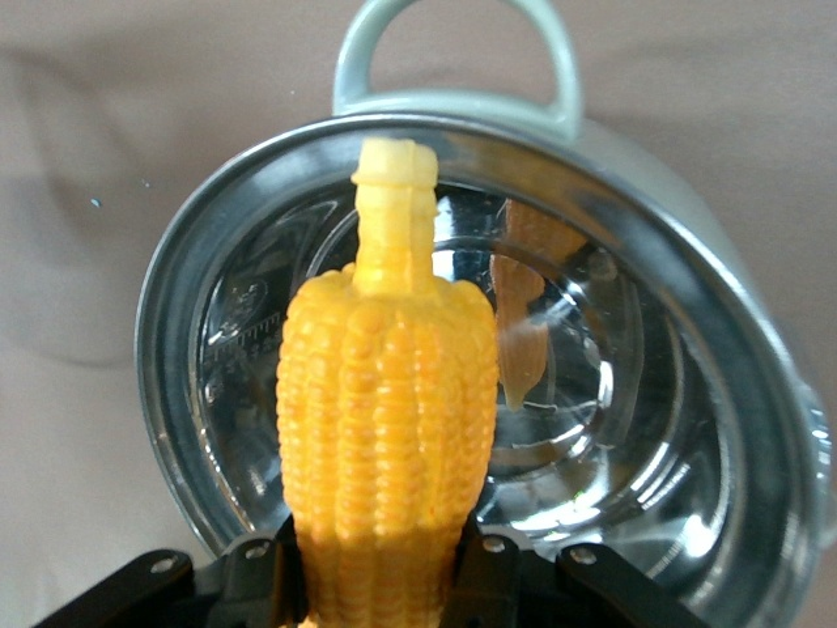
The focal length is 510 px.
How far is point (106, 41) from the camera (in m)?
0.32
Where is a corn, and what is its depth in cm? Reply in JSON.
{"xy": [387, 369], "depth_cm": 10.4}
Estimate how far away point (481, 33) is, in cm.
24.4
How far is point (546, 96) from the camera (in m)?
0.24
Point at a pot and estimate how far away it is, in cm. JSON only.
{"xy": [667, 441], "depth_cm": 24.2}
